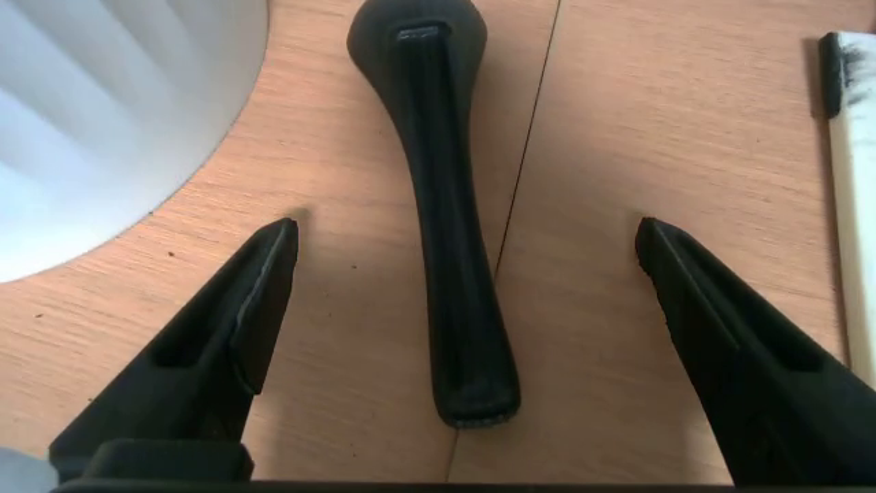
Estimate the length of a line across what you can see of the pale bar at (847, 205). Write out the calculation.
Actual size ≈ 10.2 cm
Endpoints: (847, 33), (847, 351)
Apparent size = 351 - 33 = 318 px
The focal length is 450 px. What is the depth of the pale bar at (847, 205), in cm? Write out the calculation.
Distance = focal length * actual size / apparent size = 450 * 10.2 / 318 = 14.4 cm
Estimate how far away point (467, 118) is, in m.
0.144
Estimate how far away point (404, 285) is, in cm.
14.1
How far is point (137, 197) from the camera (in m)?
0.138
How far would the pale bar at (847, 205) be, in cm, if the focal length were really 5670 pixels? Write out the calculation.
Distance = focal length * actual size / apparent size = 5670 * 10.2 / 318 = 181.9 cm
